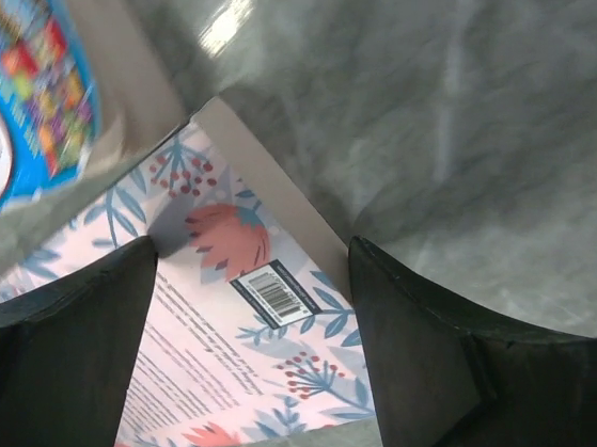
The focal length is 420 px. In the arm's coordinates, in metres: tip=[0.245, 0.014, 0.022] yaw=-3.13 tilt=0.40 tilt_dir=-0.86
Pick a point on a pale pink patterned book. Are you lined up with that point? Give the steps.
Pale pink patterned book: at (251, 357)
Where the gripper would land: (250, 247)
Gap right in the picture: about 0.002 m
Gap up in the picture: about -0.048 m
Picture right, in the arm's axes = (cos(yaw), sin(yaw)) = (cos(-3.13), sin(-3.13)) = (-1.000, -0.012)
Picture up, in the arm's axes = (-sin(yaw), cos(yaw)) = (0.012, -1.000)
Move = gap right * picture right + gap up * picture up = 0.002 * (-1.000, -0.012) + (-0.048) * (0.012, -1.000) = (-0.003, 0.048) m
Goal = tip + move = (0.245, 0.014) + (-0.003, 0.048) = (0.242, 0.062) m
Length of the move = sqrt((-0.003)^2 + 0.048^2) = 0.048 m
Lined up (within 0.02 m)? 0.048 >= 0.02, so no
